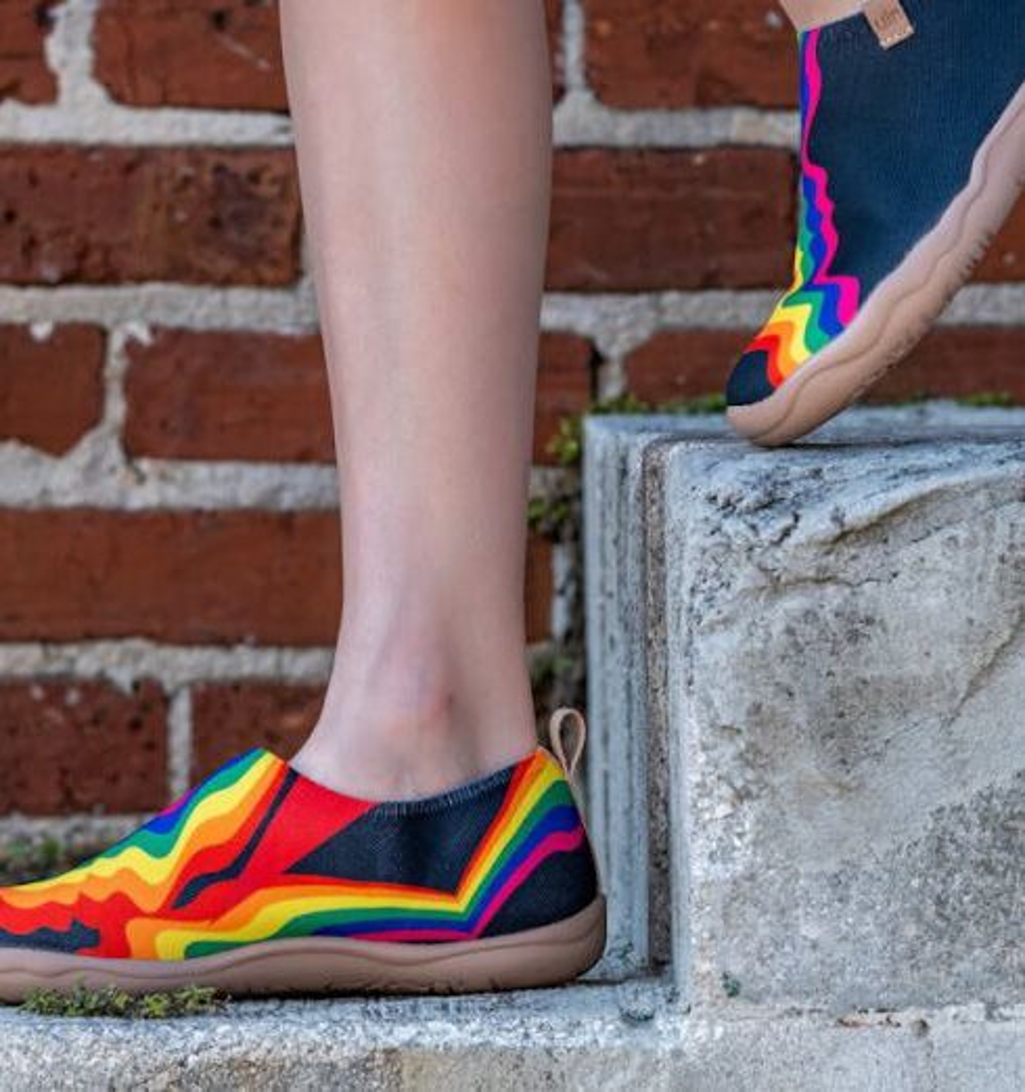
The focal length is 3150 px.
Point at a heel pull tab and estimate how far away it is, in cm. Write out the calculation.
Location: (570, 743)
Edge pixels: (565, 706), (570, 781)
Size in pixels = sqrt((570 - 565)^2 + (781 - 706)^2) = 75 px
True size ≈ 3.2 cm
Depth = focal length * true size / size in pixels = 3150 * 3.2 / 75 = 134.4 cm
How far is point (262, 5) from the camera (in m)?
1.682
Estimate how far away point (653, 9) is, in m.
1.695
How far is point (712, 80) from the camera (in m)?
1.694
